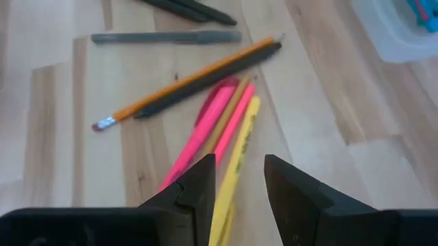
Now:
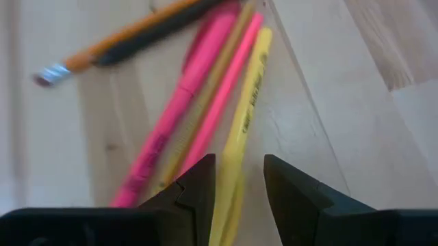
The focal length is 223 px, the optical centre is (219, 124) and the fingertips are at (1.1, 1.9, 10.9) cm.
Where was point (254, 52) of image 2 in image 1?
[247, 114]
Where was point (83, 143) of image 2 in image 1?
[122, 174]
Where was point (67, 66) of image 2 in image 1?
[114, 117]
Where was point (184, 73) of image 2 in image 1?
[196, 127]
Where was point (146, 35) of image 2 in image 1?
[171, 98]
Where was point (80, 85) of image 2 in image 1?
[122, 132]
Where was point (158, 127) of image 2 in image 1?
[176, 165]
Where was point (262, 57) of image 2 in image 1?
[252, 118]
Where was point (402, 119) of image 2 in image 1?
[356, 168]
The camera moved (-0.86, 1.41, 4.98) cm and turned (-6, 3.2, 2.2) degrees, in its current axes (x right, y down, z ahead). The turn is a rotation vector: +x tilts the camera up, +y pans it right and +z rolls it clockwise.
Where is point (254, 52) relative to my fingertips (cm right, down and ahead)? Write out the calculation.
Match in image 1: (247, 114)
Lens distortion: small
Corrected for the turn = (247, 114) rotated by (6, -3.2, -2.2) degrees = (234, 90)
Parallax in y = 90 − 52 = 38 px
Pixels from centre = 90 − 124 = -34 px
Depth = (focal length × move down − pixels from centre × move ahead) ÷ parallax = (223 × 1.41 − (-34) × 4.98) ÷ 38 = (314.43 − (-169.32)) ÷ 38 = 483.75 ÷ 38 = 12.7 cm
Right of the camera = (x − centre x) × depth ÷ focal length = (254 − 219) × 12.7 ÷ 223 = 2.0 cm
Down from the camera = (y − centre y) × depth ÷ focal length = (52 − 124) × 12.7 ÷ 223 = -4.1 cm
Offset = (right, down, depth) − fingertips = (2.0, -4.1, 12.7) − (1.1, 1.9, 10.9) = (0.9, -6.0, 1.8) cm
Between the fingers? no
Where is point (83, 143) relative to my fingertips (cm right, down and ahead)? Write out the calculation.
Match in image 1: (122, 174)
Lens distortion: small
Corrected for the turn = (122, 174) rotated by (6, -3.2, -2.2) degrees = (110, 155)
Parallax in x = 110 − 83 = 27 px
Pixels from centre = 110 − 219 = -109 px
Depth = (focal length × move right − pixels from centre × move ahead) ÷ parallax = (223 × (-0.86) − (-109) × 4.98) ÷ 27 = (-191.78 − (-542.82)) ÷ 27 = 351.04 ÷ 27 = 13.0 cm
Right of the camera = (x − centre x) × depth ÷ focal length = (83 − 219) × 13.0 ÷ 223 = -7.9 cm
Down from the camera = (y − centre y) × depth ÷ focal length = (143 − 124) × 13.0 ÷ 223 = 1.1 cm
Offset = (right, down, depth) − fingertips = (-7.9, 1.1, 13.0) − (1.1, 1.9, 10.9) = (-9.0, -0.8, 2.1) cm
Between the fingers? no
